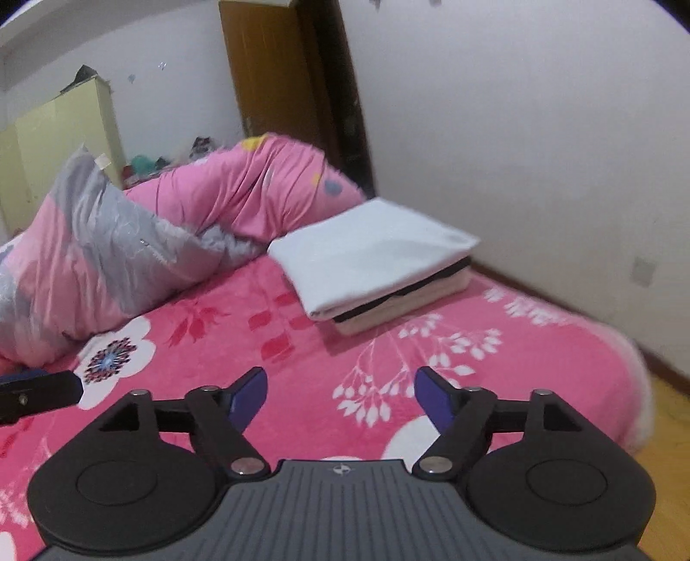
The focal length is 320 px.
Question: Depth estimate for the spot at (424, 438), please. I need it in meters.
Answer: 0.266 m

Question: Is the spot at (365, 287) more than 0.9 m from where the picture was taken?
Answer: no

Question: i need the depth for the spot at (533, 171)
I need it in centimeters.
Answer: 90.9 cm

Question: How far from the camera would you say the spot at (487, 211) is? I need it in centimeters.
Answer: 120.0 cm

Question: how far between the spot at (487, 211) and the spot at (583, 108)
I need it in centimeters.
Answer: 62.4 cm

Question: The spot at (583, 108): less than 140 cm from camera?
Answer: yes

